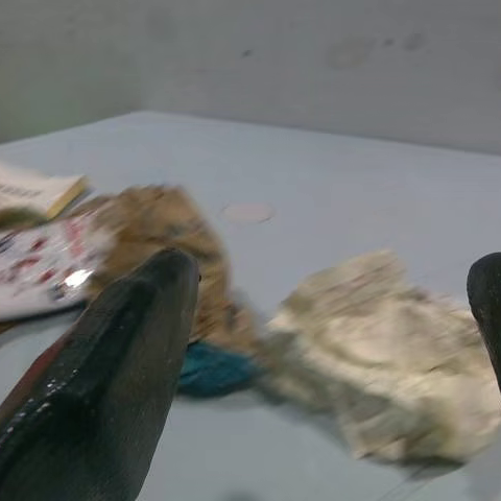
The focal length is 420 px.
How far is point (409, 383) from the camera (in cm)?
19.5
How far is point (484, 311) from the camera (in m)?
0.095
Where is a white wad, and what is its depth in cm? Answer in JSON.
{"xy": [373, 352], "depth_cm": 21.0}
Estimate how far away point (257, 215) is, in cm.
40.3
